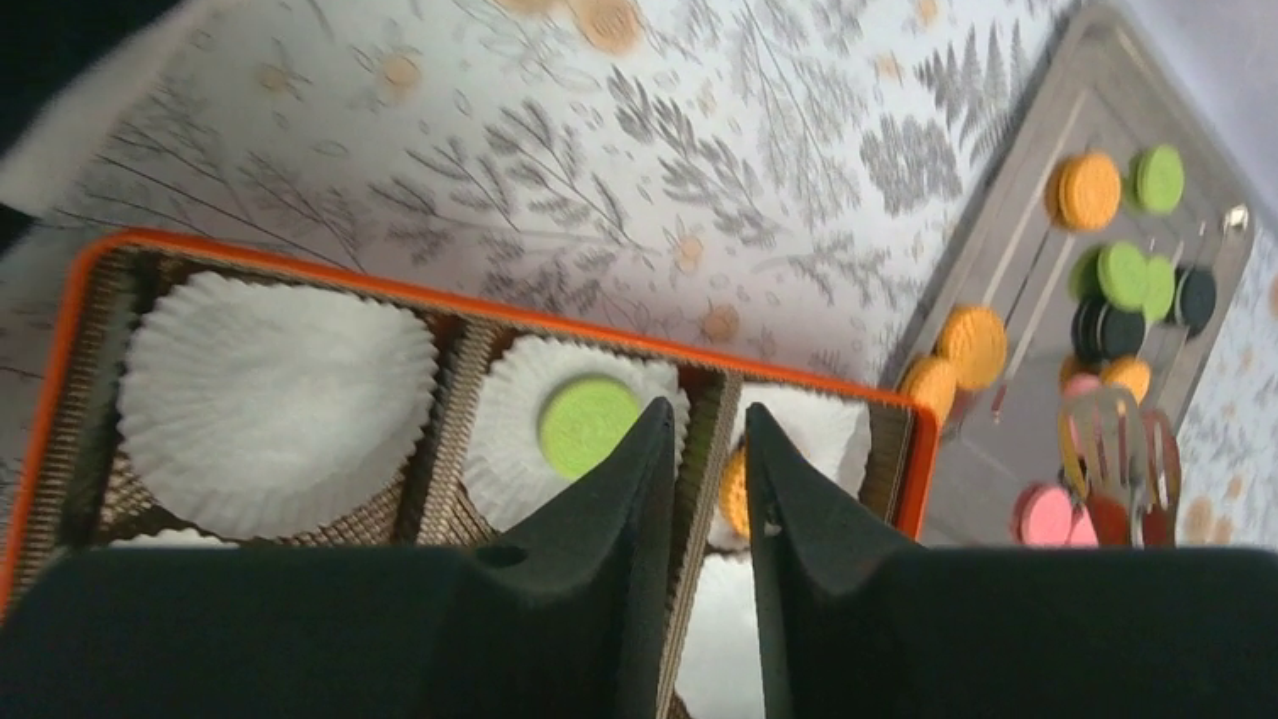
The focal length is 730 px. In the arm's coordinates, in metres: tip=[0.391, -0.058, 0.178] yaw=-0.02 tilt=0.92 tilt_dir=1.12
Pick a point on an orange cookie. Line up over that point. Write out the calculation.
Orange cookie: pixel (970, 346)
Going straight down, the gripper lands at: (525, 344)
Error right in the picture ~ 0.252 m
Error up in the picture ~ -0.013 m
Picture right, in the arm's axes = (cos(yaw), sin(yaw)) = (cos(-0.02), sin(-0.02)) = (1.000, -0.020)
Picture up, in the arm's axes = (-sin(yaw), cos(yaw)) = (0.020, 1.000)
Move = error right * picture right + error up * picture up = 0.252 * (1.000, -0.020) + (-0.013) * (0.020, 1.000) = (0.252, -0.018) m
Goal = tip + move = (0.391, -0.058) + (0.252, -0.018) = (0.643, -0.076) m
Length of the move = sqrt(0.252**2 + (-0.018)**2) = 0.253 m
Already lined up (within 0.02 m)? 0.253 >= 0.02, so no
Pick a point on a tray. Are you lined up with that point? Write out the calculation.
Tray: pixel (1105, 109)
Going straight down, the gripper lands at: (525, 344)
Error right in the picture ~ 0.380 m
Error up in the picture ~ 0.136 m
Picture right, in the arm's axes = (cos(yaw), sin(yaw)) = (cos(-0.02), sin(-0.02)) = (1.000, -0.020)
Picture up, in the arm's axes = (-sin(yaw), cos(yaw)) = (0.020, 1.000)
Move = error right * picture right + error up * picture up = 0.380 * (1.000, -0.020) + 0.136 * (0.020, 1.000) = (0.383, 0.128) m
Goal = tip + move = (0.391, -0.058) + (0.383, 0.128) = (0.774, 0.070) m
Length of the move = sqrt(0.383**2 + 0.128**2) = 0.404 m
Lined up (within 0.02 m)? 0.404 >= 0.02, so no
